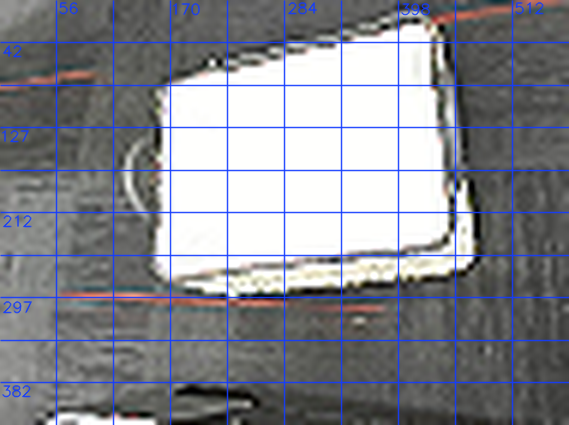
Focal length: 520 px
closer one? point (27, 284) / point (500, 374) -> Point (500, 374)
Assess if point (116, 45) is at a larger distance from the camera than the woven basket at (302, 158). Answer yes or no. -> Yes
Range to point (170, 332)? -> Around 85.8 cm
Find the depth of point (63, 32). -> Around 117.1 cm
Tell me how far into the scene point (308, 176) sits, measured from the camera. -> Around 61.4 cm
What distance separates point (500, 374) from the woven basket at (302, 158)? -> Around 36.0 cm
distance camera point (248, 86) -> Around 69.2 cm
